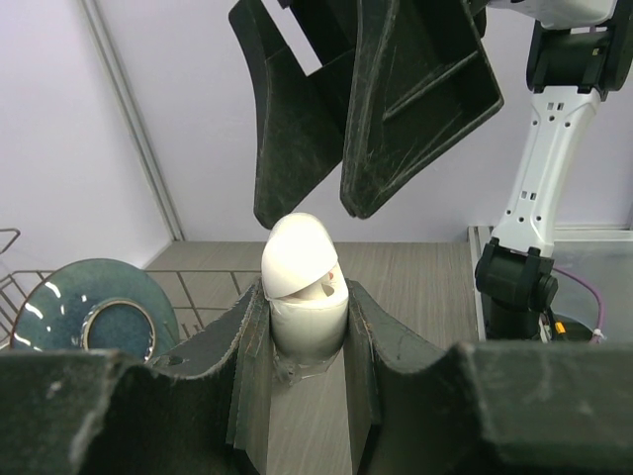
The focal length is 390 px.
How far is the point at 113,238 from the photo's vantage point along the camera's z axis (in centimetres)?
84.5

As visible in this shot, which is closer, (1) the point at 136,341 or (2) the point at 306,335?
(2) the point at 306,335

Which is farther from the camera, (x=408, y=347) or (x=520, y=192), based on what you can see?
(x=520, y=192)

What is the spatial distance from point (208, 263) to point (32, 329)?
0.46 m

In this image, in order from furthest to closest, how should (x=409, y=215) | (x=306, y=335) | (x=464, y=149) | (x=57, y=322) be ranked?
(x=409, y=215) → (x=464, y=149) → (x=57, y=322) → (x=306, y=335)

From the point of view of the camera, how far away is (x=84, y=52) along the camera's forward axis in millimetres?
770

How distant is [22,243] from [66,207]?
107 millimetres

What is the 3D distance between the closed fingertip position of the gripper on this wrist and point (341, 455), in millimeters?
368

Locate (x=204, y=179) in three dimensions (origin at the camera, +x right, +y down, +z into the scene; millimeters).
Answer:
(-269, -143, 923)

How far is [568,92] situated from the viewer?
422mm

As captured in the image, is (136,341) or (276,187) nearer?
(276,187)

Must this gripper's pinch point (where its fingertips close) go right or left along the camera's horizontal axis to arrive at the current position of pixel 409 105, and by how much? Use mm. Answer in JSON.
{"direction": "right", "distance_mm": 38}

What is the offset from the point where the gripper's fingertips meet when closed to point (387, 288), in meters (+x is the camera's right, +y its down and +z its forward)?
(0.126, 0.068, 0.536)

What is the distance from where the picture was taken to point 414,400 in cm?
4.9

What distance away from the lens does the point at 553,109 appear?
431 millimetres

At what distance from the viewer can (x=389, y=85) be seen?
14.0 cm

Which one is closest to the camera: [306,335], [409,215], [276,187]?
[306,335]

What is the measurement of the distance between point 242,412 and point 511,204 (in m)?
0.47

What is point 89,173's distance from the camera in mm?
787

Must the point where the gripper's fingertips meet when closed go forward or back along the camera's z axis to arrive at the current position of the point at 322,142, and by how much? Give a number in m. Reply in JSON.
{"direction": "forward", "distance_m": 0.068}

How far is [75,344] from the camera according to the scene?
42.0 centimetres

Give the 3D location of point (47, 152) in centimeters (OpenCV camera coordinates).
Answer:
(-49.3, -15.9, 70.2)

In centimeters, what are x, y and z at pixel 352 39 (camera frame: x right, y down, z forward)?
(1.7, -9.6, 18.4)

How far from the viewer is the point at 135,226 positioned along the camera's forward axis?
0.91 meters

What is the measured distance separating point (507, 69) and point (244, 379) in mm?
734

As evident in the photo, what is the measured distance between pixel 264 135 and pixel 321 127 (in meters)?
0.04

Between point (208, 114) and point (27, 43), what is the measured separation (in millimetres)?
324
